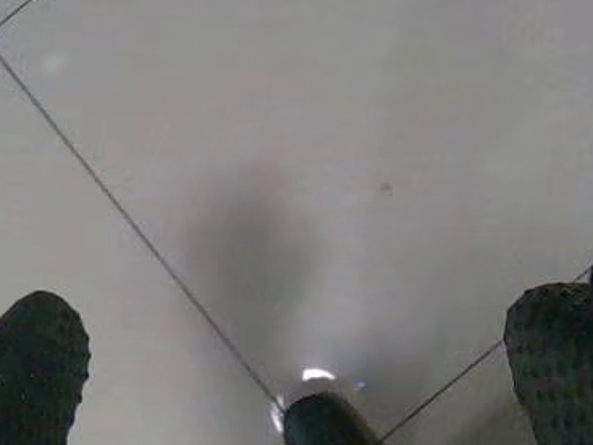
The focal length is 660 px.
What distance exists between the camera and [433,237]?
63.0cm

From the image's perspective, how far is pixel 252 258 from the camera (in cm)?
61.8

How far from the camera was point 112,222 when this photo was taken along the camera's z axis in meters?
0.62

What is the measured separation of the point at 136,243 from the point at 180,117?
12.9 centimetres

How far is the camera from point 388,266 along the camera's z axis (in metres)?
0.62

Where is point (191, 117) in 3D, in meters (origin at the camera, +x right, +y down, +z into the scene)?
(-0.103, -0.101, 0.639)

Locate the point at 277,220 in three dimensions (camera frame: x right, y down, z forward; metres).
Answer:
(-0.019, -0.001, 0.625)

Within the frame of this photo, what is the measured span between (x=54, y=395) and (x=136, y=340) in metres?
0.55

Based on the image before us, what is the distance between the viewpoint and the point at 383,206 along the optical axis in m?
0.63

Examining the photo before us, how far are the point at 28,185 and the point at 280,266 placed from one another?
25.8cm

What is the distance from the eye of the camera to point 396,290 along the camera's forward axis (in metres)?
0.62

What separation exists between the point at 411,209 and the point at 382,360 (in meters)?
0.14

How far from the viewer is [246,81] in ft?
2.12

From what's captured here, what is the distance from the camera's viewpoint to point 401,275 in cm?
62.3

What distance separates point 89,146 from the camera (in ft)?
2.10

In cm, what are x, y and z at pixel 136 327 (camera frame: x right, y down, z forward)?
(-15.2, 9.9, 60.6)

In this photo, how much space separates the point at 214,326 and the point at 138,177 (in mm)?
162

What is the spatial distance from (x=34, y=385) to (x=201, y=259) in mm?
548
